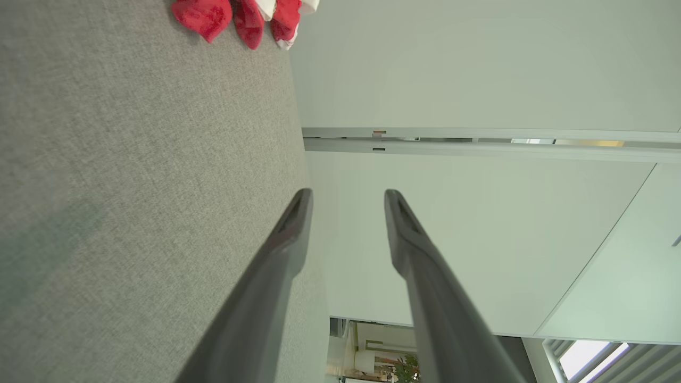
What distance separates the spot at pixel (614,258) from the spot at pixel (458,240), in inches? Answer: That's roughly 20.5in.
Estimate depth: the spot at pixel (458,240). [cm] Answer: Somewhere near 89.2cm.
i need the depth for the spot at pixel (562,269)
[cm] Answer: Around 89.0cm.
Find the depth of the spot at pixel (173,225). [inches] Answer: I'd estimate 6.3in.
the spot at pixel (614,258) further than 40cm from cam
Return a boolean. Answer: true
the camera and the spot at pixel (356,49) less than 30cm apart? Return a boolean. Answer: false
